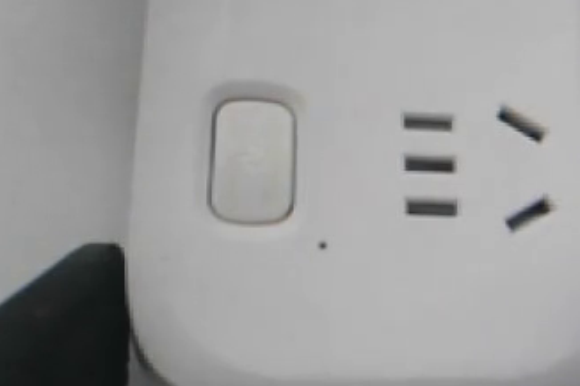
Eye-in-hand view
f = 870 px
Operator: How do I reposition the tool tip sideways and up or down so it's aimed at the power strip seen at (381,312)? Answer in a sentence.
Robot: To line the gripper up with the power strip, it should move 0.0 in left and 0.5 in up.
